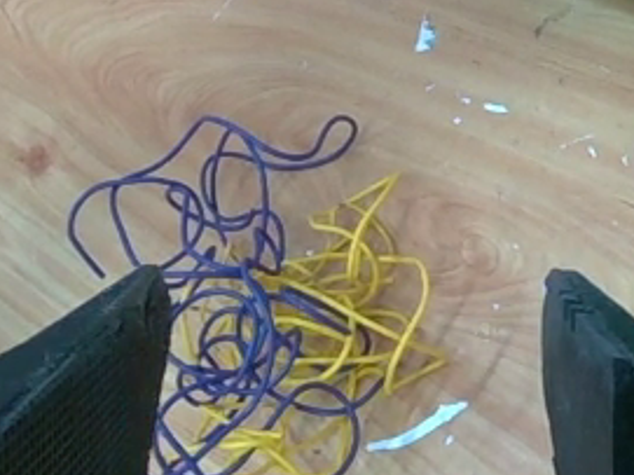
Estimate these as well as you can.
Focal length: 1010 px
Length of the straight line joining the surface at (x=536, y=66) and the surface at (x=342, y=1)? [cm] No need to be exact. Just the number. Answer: 9
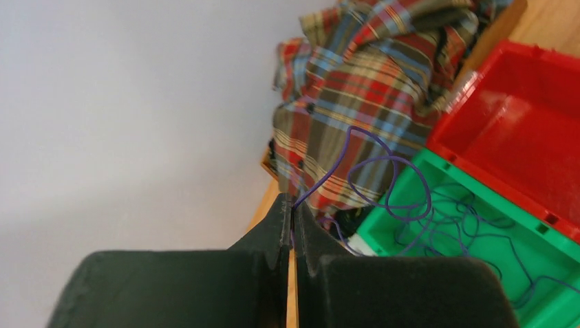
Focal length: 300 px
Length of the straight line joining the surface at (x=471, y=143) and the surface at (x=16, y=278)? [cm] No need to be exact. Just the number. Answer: 63
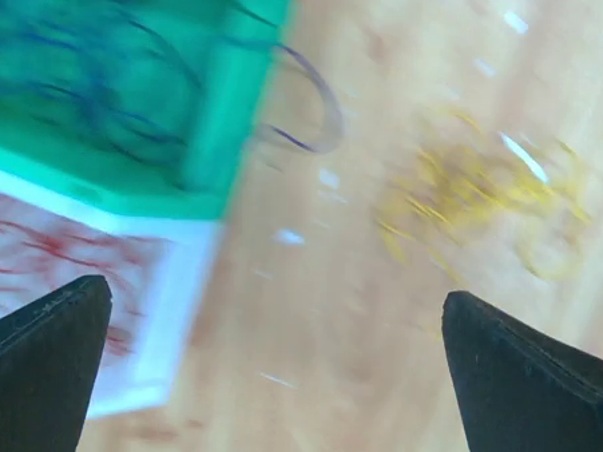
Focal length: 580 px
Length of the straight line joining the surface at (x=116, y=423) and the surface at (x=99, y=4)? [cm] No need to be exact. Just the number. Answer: 27
